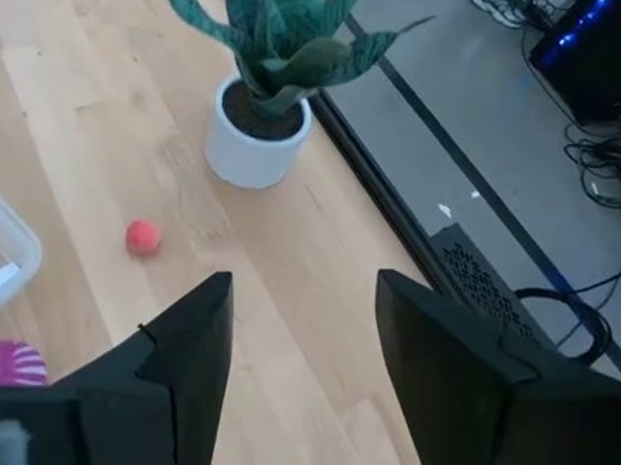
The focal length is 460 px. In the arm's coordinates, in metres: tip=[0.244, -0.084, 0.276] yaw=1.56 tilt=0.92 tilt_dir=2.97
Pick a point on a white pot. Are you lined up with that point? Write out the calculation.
White pot: pixel (249, 160)
Spot straight below the gripper: (195, 427)
Error right in the picture ≈ 0.030 m
Error up in the picture ≈ 0.225 m
Picture right, in the arm's axes = (cos(yaw), sin(yaw)) = (cos(1.56), sin(1.56)) = (0.011, 1.000)
Picture up, in the arm's axes = (-sin(yaw), cos(yaw)) = (-1.000, 0.011)
Move = error right * picture right + error up * picture up = 0.030 * (0.011, 1.000) + 0.225 * (-1.000, 0.011) = (-0.225, 0.032) m
New position = tip + move = (0.244, -0.084) + (-0.225, 0.032) = (0.019, -0.052) m
Length of the move = sqrt((-0.225)^2 + 0.032^2) = 0.227 m
Lined up (within 0.02 m)? 0.227 >= 0.02, so no
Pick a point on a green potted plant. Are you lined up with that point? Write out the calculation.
Green potted plant: pixel (293, 60)
Spot straight below the gripper: (195, 427)
Error right in the picture ≈ 0.035 m
Error up in the picture ≈ 0.206 m
Picture right, in the arm's axes = (cos(yaw), sin(yaw)) = (cos(1.56), sin(1.56)) = (0.011, 1.000)
Picture up, in the arm's axes = (-sin(yaw), cos(yaw)) = (-1.000, 0.011)
Move = error right * picture right + error up * picture up = 0.035 * (0.011, 1.000) + 0.206 * (-1.000, 0.011) = (-0.206, 0.037) m
New position = tip + move = (0.244, -0.084) + (-0.206, 0.037) = (0.038, -0.047) m
Length of the move = sqrt((-0.206)^2 + 0.037^2) = 0.209 m
Lined up (within 0.02 m)? 0.209 >= 0.02, so no
